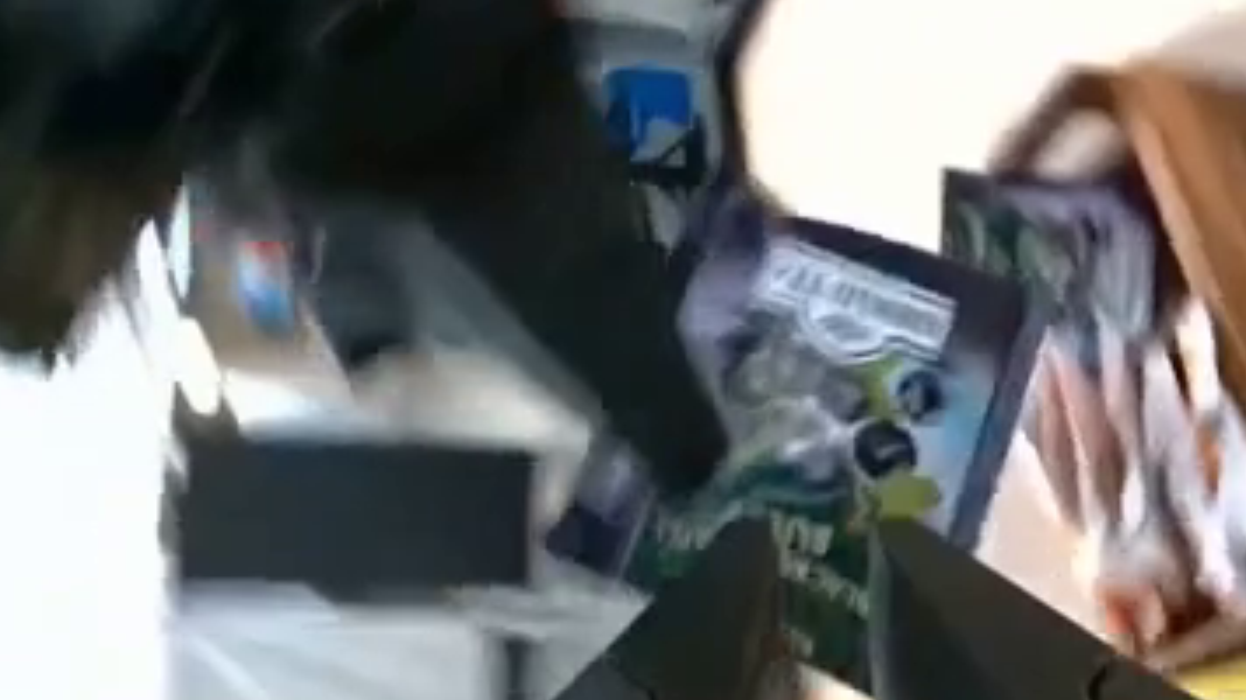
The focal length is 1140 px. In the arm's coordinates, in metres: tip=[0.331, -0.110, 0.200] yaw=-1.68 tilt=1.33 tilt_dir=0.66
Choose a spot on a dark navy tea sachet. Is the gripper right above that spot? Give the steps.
Dark navy tea sachet: at (841, 404)
Spot straight below the gripper: right of the picture
Gap right in the picture ≈ -0.054 m
Gap up in the picture ≈ 0.043 m
Picture right, in the arm's axes = (cos(yaw), sin(yaw)) = (cos(-1.68), sin(-1.68)) = (-0.109, -0.994)
Picture up, in the arm's axes = (-sin(yaw), cos(yaw)) = (0.994, -0.109)
Move = gap right × picture right + gap up × picture up = -0.054 × (-0.109, -0.994) + 0.043 × (0.994, -0.109) = (0.049, 0.049) m
Target = tip + move = (0.331, -0.110) + (0.049, 0.049) = (0.380, -0.061) m
Distance to move = √(0.049² + 0.049²) = 0.069 m
Lined up (within 0.02 m)? 0.069 ≥ 0.02, so no
